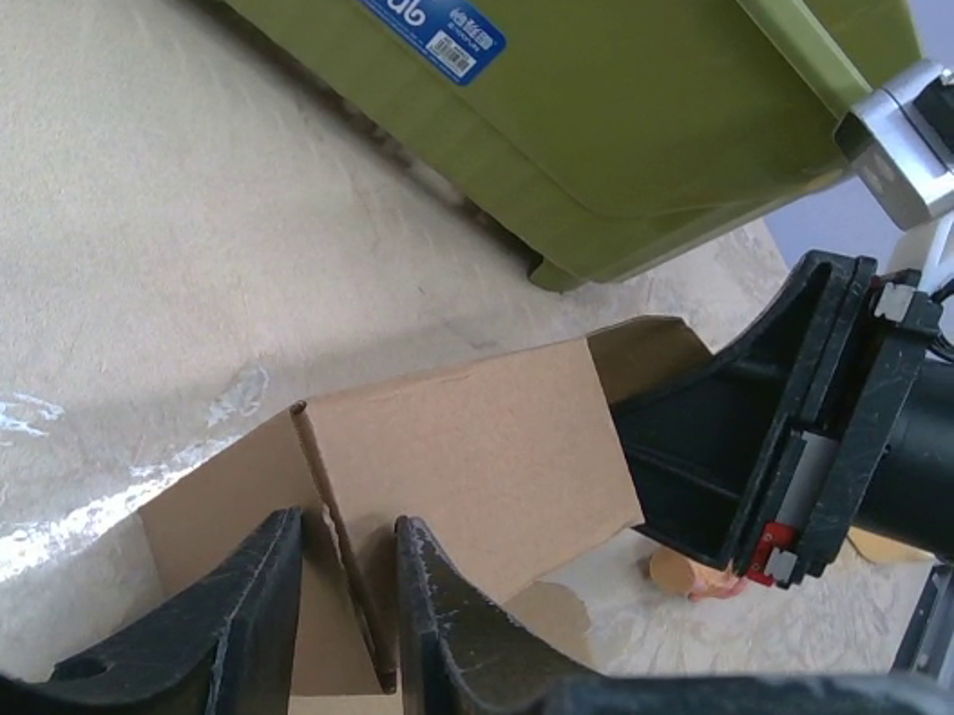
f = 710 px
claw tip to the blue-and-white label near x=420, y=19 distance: 20.4 cm
